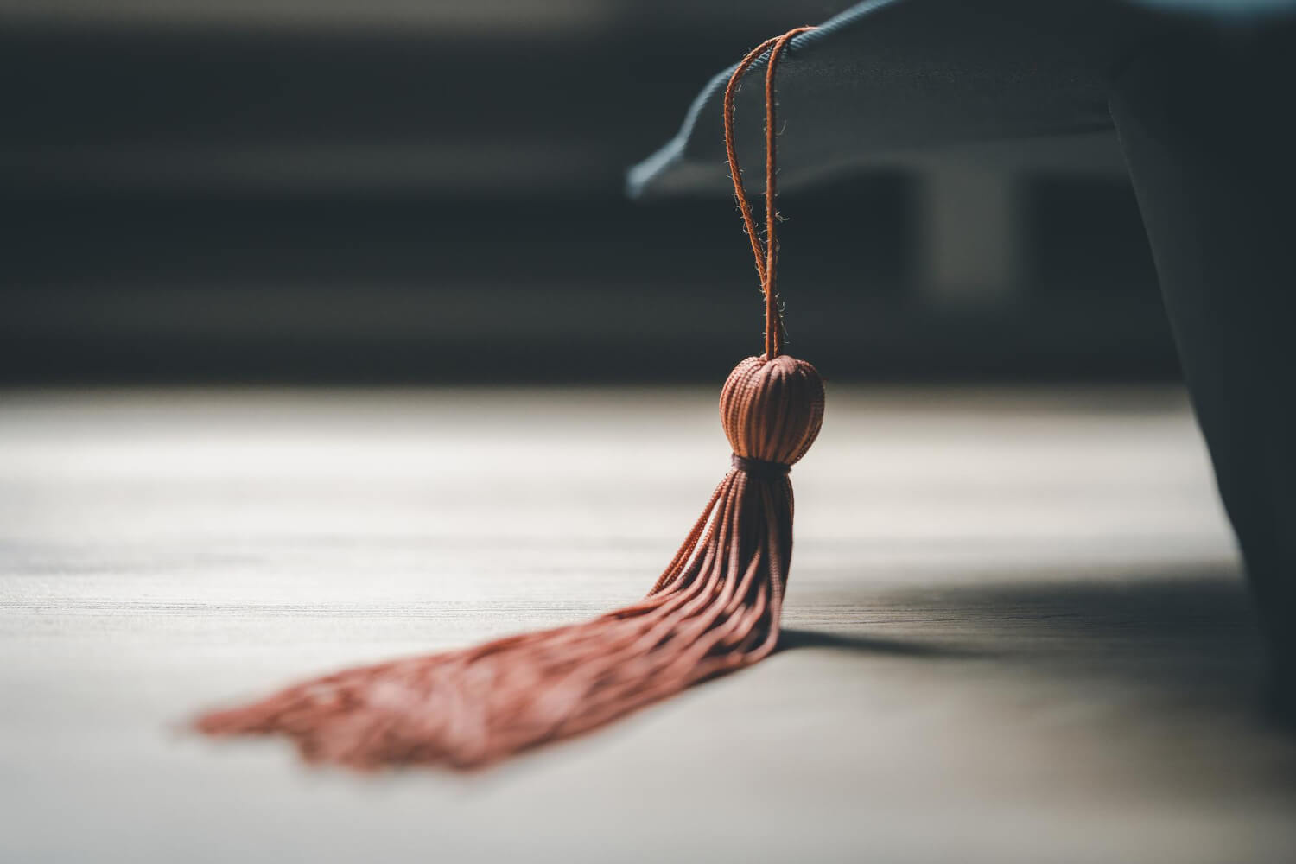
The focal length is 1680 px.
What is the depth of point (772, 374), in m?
0.250
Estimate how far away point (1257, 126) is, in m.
0.210
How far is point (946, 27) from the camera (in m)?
0.229
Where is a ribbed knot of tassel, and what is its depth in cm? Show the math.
Location: (771, 409)
Opposite edges: (753, 472), (787, 355)
Span in the image = √((787 − 753)² + (472 − 355)²) = 122 px
Physical span ≈ 1.8 cm
Depth = focal length × physical span / span in the image = 1680 × 1.8 / 122 = 24.8 cm
